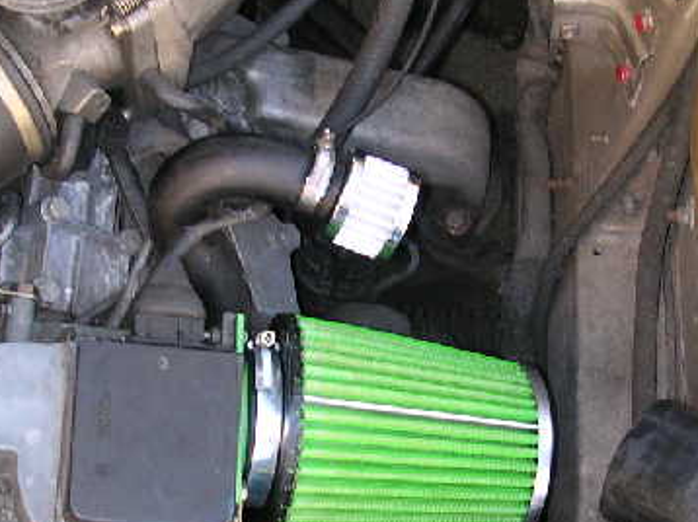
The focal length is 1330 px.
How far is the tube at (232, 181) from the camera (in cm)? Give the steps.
Edges: (148, 199), (311, 158)
Actual size ≈ 10.1 cm
Size in the image = √((311 - 148)² + (199 - 158)²) = 168 px
Depth = focal length × actual size / size in the image = 1330 × 10.1 / 168 = 80.0 cm
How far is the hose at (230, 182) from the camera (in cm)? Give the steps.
Edges: (148, 199), (311, 157)
Actual size ≈ 10.1 cm
Size in the image = √((311 - 148)² + (199 - 157)²) = 168 px
Depth = focal length × actual size / size in the image = 1330 × 10.1 / 168 = 80.0 cm
